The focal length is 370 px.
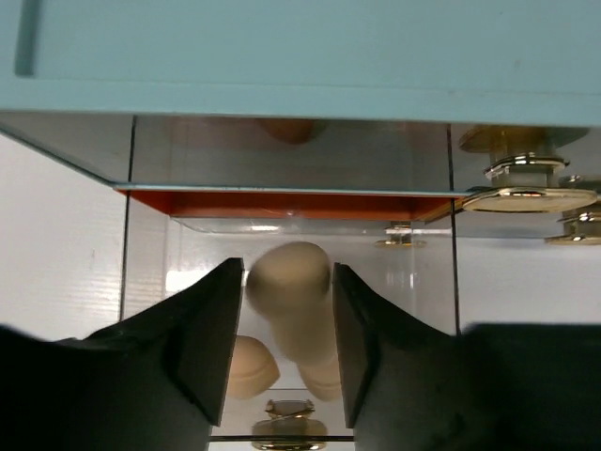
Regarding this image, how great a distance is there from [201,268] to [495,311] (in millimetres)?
257

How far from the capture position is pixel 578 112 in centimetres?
9.4

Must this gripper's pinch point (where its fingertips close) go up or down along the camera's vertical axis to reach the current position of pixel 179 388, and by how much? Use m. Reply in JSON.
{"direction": "down", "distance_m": 0.017}

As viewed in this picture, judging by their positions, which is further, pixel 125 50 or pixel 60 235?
pixel 60 235

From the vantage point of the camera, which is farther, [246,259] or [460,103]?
[246,259]

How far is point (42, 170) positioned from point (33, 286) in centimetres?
10.2

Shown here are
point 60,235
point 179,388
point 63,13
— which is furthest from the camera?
point 60,235

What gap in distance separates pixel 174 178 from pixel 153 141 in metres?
0.041

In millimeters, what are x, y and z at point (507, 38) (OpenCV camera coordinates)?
(56, -51, 98)

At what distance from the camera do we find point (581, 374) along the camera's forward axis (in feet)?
0.103

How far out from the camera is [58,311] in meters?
0.308

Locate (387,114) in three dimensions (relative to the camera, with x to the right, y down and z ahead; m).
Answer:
(0.022, -0.029, 0.094)

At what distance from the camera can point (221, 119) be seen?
0.099 metres

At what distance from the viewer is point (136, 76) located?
9.4 cm

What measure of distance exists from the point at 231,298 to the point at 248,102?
0.226 feet

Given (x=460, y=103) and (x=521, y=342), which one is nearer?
(x=521, y=342)

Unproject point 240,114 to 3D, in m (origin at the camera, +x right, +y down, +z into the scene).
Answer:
(-0.015, -0.029, 0.093)

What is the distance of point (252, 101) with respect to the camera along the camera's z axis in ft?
0.306

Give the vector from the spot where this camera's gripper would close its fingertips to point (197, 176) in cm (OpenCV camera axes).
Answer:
(-3.7, -3.9, 0.4)

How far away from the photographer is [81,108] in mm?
92

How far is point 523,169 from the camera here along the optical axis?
0.117 metres

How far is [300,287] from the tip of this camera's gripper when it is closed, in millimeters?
11

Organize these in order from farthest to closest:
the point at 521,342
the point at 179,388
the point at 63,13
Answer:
the point at 63,13, the point at 179,388, the point at 521,342

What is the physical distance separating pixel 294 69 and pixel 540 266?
323mm

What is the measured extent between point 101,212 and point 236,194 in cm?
16.4

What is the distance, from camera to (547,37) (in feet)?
0.322

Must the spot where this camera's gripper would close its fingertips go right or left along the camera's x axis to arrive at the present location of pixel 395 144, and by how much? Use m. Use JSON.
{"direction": "right", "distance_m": 0.035}
